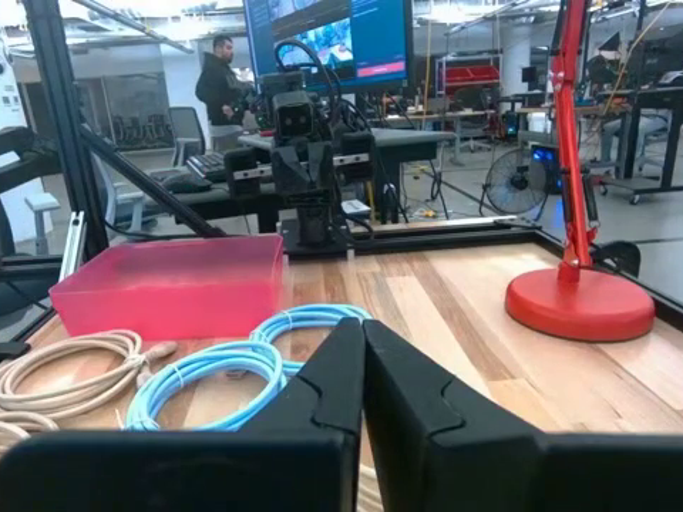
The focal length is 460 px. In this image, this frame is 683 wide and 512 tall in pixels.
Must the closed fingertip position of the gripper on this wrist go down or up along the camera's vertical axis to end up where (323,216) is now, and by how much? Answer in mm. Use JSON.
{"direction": "up", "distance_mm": 83}

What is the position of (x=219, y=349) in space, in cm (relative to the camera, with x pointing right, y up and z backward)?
(-12.1, -9.2, -45.0)

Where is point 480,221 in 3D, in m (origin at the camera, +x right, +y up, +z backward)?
(0.261, 0.066, -0.887)

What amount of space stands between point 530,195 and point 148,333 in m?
4.471

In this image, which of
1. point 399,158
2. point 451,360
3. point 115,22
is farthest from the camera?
point 115,22

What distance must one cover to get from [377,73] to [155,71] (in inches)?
164.34

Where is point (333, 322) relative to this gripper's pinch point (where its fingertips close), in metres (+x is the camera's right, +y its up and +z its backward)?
(-0.014, -0.057, -0.423)

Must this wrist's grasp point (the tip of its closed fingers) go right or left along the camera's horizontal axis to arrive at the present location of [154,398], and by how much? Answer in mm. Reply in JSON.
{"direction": "left", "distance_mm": 164}

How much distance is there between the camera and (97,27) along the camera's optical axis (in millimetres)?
4250

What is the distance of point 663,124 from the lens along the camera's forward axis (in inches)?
200.74

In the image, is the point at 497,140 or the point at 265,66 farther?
the point at 497,140

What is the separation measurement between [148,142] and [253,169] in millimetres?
4573

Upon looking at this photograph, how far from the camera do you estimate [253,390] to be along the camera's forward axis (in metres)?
0.423

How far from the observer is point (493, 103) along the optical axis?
5.231 m

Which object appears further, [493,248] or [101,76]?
[101,76]

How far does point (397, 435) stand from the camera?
0.240ft

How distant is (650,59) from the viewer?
180.39 inches

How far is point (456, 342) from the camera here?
1.615ft

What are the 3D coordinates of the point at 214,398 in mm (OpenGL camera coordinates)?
(-116, -130, -411)

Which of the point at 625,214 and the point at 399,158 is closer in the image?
the point at 399,158

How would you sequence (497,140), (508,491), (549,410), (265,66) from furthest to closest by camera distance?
(497,140)
(265,66)
(549,410)
(508,491)

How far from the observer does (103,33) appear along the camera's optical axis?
4272mm

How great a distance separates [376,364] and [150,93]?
510.9 centimetres

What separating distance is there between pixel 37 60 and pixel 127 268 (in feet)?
1.075

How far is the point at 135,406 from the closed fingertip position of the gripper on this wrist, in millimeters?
324

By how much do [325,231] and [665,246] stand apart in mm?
3666

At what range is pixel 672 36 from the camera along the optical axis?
445.6cm
